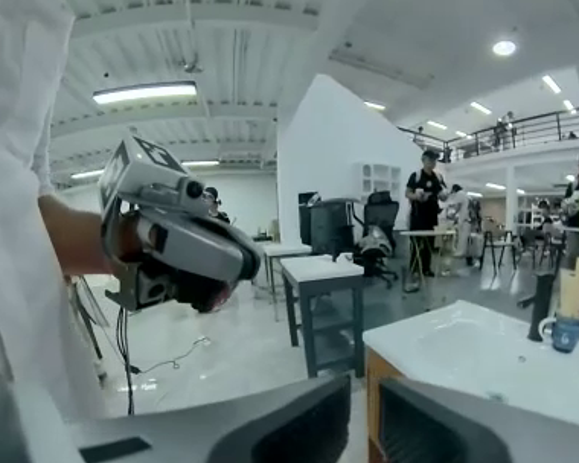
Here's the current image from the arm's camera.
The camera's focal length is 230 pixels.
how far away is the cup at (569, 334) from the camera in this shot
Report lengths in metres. 0.21
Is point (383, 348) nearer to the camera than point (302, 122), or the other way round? point (383, 348)
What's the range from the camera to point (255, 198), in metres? 5.91
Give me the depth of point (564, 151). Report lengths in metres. 2.74
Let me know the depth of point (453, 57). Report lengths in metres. 4.62
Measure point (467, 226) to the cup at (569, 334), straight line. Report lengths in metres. 3.91
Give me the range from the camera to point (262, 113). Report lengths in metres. 3.59
